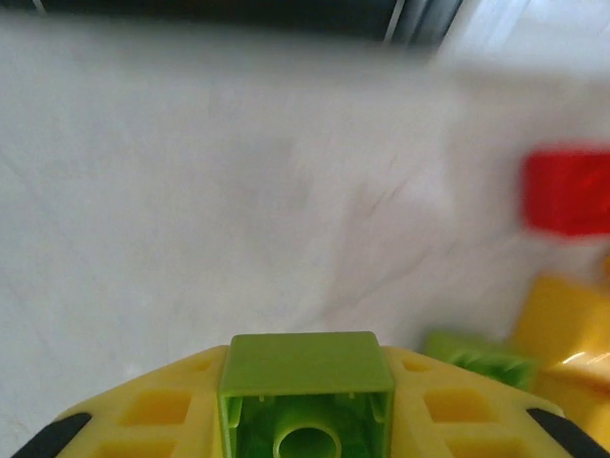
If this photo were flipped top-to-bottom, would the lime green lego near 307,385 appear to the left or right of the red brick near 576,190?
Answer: left
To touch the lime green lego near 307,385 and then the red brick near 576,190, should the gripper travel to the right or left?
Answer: right
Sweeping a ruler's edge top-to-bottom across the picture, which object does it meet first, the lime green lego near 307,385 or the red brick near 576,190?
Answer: the red brick
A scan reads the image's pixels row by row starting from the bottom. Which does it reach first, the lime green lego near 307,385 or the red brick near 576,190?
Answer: the lime green lego
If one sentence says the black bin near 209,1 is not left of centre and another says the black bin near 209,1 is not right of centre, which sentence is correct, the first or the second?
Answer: the second
